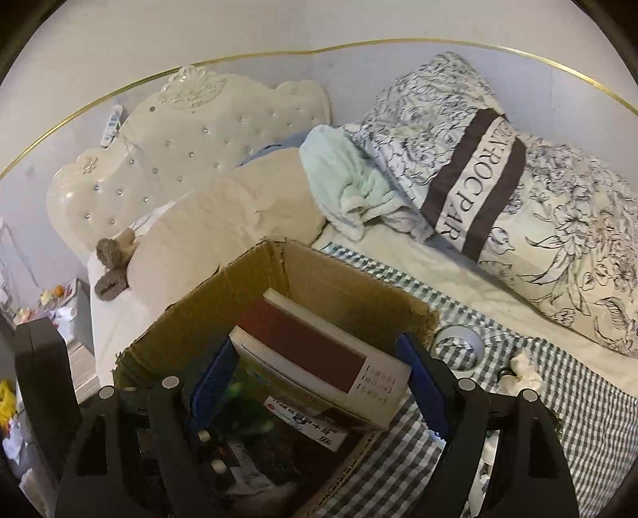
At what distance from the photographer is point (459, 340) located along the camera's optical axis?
0.32 meters

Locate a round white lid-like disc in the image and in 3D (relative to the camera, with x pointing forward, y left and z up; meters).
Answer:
(459, 343), at (0.323, -0.215, -0.117)

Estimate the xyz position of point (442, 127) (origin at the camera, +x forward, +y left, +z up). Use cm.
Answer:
(38.4, -24.3, 27.6)

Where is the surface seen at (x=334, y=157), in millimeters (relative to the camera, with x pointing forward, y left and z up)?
(531, -35, 256)

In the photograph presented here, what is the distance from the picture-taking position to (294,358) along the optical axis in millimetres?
92

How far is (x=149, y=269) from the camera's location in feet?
1.36

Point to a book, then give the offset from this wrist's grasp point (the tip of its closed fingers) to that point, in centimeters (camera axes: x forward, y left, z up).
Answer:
(319,355), offset (-3.5, 0.1, 0.2)

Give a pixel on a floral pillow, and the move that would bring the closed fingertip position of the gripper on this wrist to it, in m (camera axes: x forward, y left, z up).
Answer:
(499, 179), offset (0.176, -0.293, 0.180)

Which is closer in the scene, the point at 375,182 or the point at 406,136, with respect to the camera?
the point at 406,136

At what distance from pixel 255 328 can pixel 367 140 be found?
1.639 ft

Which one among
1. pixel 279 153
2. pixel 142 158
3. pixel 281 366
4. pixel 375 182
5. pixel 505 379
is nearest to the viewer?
pixel 281 366

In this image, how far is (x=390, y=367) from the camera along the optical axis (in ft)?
0.30

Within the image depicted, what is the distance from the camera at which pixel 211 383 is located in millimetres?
77

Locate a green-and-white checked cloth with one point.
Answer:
(558, 399)

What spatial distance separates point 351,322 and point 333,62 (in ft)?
4.88

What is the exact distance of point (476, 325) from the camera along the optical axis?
0.34 metres

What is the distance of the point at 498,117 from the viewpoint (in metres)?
0.33

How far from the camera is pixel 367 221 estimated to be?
61.2 centimetres

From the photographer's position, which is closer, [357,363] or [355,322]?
[357,363]

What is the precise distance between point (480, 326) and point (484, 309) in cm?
5.5

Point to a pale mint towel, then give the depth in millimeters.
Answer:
(343, 179), 515 millimeters

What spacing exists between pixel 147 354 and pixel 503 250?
50.9 centimetres

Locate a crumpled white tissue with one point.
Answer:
(522, 371)
